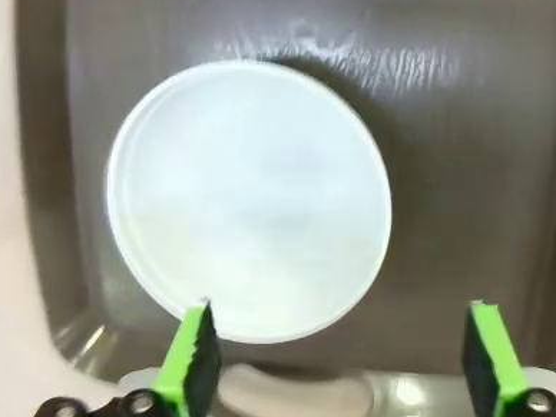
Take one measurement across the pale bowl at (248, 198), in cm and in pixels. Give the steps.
Actual size ≈ 11.4 cm
Opposite edges: (114, 138), (382, 260)
Size in the image = √((382 − 114)² + (260 − 138)²) = 294 px
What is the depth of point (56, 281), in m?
0.258
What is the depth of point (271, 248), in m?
0.238
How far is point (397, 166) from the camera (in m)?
0.238
